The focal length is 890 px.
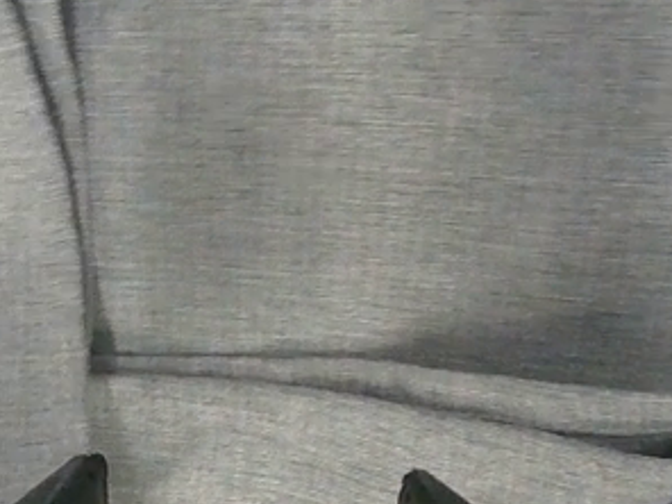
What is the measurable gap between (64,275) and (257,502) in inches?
2.91

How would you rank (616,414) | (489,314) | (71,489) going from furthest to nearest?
(489,314), (616,414), (71,489)

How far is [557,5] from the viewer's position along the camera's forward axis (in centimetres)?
18.9

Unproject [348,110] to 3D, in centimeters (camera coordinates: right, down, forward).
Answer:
(0.2, -3.0, 20.0)

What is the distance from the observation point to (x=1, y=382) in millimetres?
205

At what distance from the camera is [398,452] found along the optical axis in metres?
0.202

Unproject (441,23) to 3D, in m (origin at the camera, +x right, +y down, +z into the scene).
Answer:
(0.021, -0.046, 0.193)

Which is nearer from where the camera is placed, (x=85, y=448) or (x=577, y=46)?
(x=577, y=46)

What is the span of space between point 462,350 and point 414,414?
0.020m

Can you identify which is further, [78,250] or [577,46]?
[78,250]

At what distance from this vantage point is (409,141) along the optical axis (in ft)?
0.654

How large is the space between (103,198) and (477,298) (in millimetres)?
91

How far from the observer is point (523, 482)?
0.192 meters

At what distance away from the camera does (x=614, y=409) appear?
0.599 feet

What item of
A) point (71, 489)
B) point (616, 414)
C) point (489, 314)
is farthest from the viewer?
point (489, 314)

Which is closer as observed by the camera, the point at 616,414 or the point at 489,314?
the point at 616,414

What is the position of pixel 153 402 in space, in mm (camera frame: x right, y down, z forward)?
(-46, 38, 220)

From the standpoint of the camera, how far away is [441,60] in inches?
7.66

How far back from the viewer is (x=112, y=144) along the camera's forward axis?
210mm

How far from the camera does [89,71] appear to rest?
20.8 centimetres

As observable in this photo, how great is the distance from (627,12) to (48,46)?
0.407 feet

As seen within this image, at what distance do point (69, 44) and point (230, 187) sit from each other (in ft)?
0.163

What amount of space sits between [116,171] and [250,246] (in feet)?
0.119
